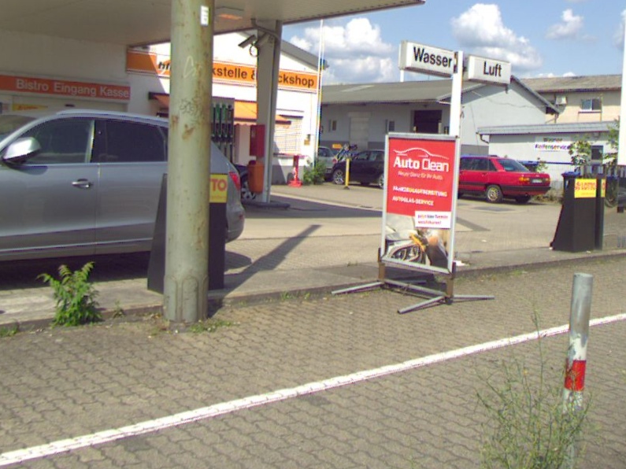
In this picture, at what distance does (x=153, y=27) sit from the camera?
20.3 metres

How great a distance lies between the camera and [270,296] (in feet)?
22.6

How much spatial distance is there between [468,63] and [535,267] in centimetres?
251

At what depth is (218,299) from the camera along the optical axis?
650cm

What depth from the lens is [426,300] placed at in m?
6.95

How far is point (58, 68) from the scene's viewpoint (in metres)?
22.4

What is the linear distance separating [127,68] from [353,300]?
1867 cm

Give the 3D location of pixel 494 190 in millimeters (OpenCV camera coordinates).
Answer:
(5698, -1338, 24677)

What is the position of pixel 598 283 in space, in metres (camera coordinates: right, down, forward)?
(3.16, 0.51, 8.77)

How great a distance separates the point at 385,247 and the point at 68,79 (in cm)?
1727

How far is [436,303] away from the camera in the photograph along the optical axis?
23.5 ft

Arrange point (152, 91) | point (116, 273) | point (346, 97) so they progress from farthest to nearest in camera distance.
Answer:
point (346, 97) → point (152, 91) → point (116, 273)

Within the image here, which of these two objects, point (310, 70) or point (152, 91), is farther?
point (310, 70)

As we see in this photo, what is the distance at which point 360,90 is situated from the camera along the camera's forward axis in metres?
61.4

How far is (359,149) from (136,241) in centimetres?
5467

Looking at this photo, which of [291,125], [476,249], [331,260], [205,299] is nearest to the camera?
[205,299]

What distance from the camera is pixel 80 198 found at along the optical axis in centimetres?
731

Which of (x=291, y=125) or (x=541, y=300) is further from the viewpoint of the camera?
(x=291, y=125)

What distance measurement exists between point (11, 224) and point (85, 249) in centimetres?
74

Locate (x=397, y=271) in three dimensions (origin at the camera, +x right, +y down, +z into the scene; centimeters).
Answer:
(89, 36, 828)

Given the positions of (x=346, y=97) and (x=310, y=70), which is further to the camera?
(x=346, y=97)

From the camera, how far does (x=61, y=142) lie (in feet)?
27.5

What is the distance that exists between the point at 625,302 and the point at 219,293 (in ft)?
13.1
